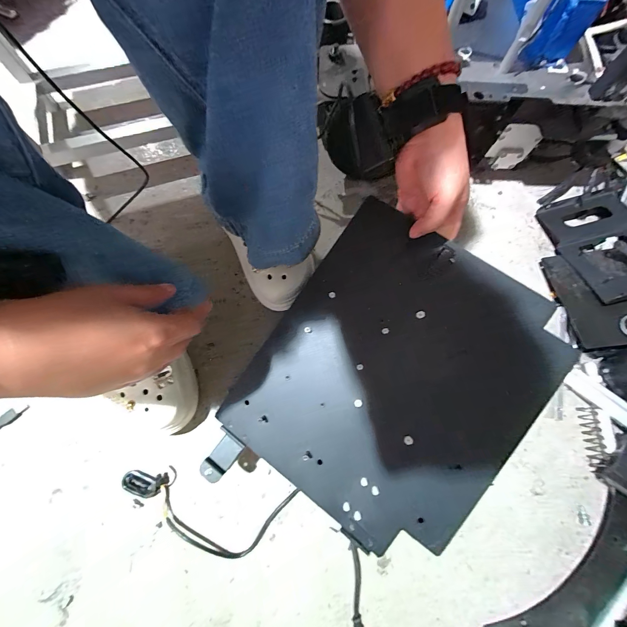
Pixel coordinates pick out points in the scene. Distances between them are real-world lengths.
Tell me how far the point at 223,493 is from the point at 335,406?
223mm

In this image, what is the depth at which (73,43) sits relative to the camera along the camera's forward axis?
0.762 metres

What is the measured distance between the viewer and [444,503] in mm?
314

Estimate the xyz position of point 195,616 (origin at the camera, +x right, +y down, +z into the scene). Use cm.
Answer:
(-14.8, 38.1, 37.0)

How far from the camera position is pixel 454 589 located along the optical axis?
38.5 centimetres

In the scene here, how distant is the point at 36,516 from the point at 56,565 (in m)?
0.069

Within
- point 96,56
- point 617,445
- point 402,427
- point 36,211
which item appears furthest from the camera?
point 96,56

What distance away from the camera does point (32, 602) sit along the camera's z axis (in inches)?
14.34

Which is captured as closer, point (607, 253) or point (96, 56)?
point (607, 253)

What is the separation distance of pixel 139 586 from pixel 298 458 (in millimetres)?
276

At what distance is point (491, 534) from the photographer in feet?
1.329

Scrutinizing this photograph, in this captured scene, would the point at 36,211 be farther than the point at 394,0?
No

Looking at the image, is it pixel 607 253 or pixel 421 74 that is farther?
pixel 607 253

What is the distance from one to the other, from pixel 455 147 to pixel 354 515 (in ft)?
1.267

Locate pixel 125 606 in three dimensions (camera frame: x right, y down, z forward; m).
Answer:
(-0.237, 0.368, 0.370)

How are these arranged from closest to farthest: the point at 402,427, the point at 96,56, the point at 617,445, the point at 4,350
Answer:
the point at 4,350 < the point at 402,427 < the point at 617,445 < the point at 96,56

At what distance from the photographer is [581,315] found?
18.32 inches

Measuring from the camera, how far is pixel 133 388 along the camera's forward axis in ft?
1.241

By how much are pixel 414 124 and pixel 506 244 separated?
39.9cm

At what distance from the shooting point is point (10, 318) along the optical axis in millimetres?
158

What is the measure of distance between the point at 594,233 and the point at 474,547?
0.555 metres

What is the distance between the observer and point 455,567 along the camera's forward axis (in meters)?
0.391

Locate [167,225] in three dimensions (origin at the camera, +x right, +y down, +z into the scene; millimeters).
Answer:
(-261, -158, 527)
